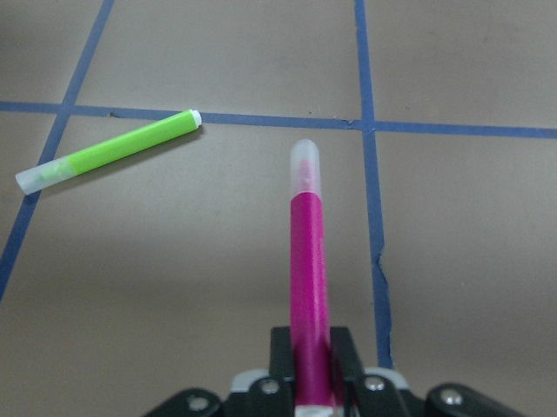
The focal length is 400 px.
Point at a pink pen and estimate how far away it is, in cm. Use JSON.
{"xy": [310, 336], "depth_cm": 15.2}
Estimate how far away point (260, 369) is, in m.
0.231
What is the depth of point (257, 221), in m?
0.276
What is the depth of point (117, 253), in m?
0.264
